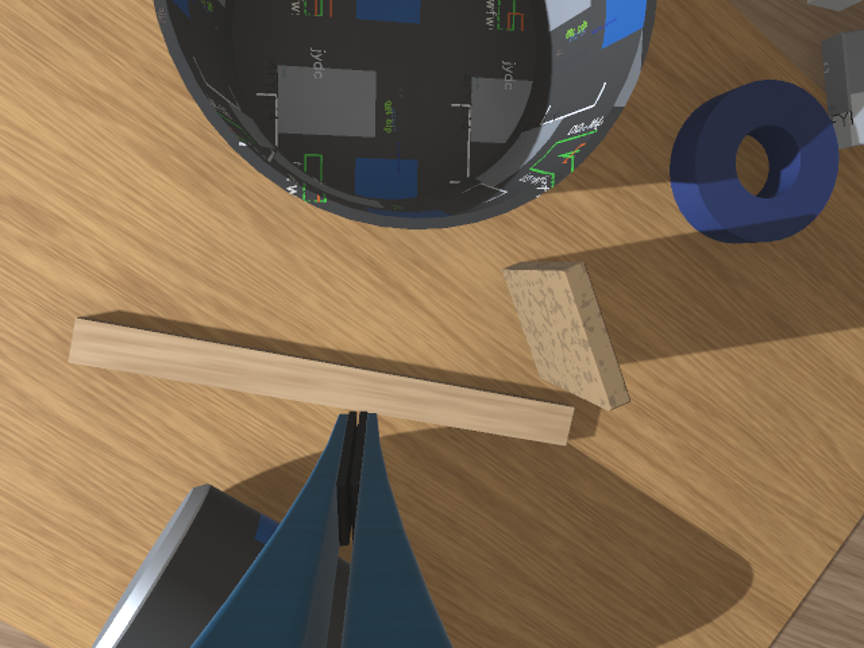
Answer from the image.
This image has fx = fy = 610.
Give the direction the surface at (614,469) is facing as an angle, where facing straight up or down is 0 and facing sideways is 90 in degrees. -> approximately 0 degrees
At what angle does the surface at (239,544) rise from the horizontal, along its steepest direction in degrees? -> approximately 62 degrees
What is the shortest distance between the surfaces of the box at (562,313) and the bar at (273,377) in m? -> approximately 0.010m
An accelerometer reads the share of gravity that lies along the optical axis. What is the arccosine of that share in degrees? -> approximately 13 degrees
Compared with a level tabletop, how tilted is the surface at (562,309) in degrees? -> approximately 90 degrees
